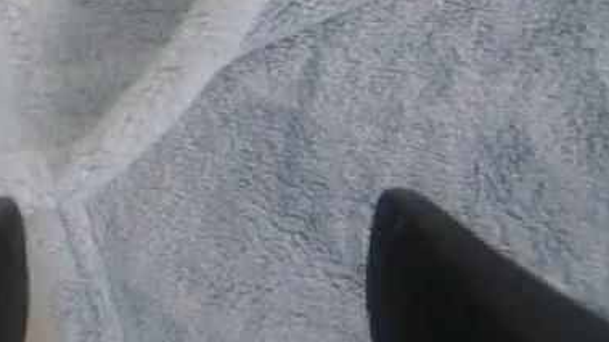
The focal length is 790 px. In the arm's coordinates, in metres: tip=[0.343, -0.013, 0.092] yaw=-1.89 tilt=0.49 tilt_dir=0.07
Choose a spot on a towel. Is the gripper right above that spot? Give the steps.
Towel: pixel (460, 12)
Spot straight below the gripper: (276, 222)
Gap right in the picture ~ 0.051 m
Gap up in the picture ~ 0.058 m
Picture right, in the arm's axes = (cos(yaw), sin(yaw)) = (cos(-1.89), sin(-1.89)) = (-0.314, -0.949)
Picture up, in the arm's axes = (-sin(yaw), cos(yaw)) = (0.949, -0.314)
Move = gap right * picture right + gap up * picture up = 0.051 * (-0.314, -0.949) + 0.058 * (0.949, -0.314) = (0.039, -0.067) m
New position = tip + move = (0.343, -0.013) + (0.039, -0.067) = (0.382, -0.080) m
Distance to move = sqrt(0.039**2 + (-0.067)**2) = 0.078 m
Lined up (within 0.02 m)? 0.078 >= 0.02, so no
